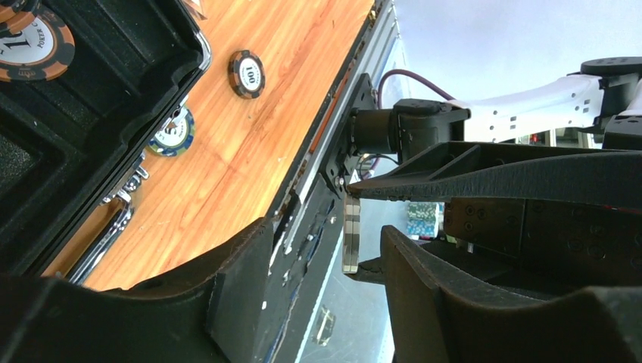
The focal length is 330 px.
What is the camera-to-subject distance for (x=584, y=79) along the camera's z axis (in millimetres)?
403

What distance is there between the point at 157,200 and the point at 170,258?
0.042 meters

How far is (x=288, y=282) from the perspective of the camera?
0.358 metres

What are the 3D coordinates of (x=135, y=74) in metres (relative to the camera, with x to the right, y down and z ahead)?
(-0.111, -0.064, 0.187)

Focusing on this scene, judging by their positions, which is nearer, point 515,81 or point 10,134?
point 10,134

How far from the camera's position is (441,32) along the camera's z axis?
2.089 ft

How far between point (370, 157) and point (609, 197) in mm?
354

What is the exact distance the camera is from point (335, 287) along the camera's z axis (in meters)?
0.458

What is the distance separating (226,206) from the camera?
0.272 m

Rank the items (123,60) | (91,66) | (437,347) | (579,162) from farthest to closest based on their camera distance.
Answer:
(123,60), (91,66), (579,162), (437,347)

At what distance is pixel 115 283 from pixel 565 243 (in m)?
0.247

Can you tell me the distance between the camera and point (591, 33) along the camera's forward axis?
21.85 inches

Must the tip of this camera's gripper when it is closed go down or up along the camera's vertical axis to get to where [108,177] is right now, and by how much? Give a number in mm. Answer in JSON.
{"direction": "up", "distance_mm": 22}

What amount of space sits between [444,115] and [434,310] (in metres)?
0.349

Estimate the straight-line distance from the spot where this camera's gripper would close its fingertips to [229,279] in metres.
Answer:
0.075

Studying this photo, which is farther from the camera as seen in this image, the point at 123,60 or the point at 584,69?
the point at 584,69

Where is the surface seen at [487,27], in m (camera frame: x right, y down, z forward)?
(0.298, -0.293, 0.602)

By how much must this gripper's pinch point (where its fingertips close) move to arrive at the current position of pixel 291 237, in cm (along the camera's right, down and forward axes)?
(-3.9, 3.9, 21.1)

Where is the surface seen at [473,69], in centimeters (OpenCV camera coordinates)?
(30.6, -24.1, 67.7)

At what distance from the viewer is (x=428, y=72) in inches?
28.25

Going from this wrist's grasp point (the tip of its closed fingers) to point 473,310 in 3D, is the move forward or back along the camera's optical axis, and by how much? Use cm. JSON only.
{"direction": "back", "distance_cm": 10.0}

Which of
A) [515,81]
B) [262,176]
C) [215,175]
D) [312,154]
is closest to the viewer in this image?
[215,175]

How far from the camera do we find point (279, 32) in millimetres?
320

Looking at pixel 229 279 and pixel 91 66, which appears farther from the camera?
pixel 91 66

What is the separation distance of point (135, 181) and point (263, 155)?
0.490 feet

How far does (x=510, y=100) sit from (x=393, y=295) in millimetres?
383

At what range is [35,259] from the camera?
0.123m
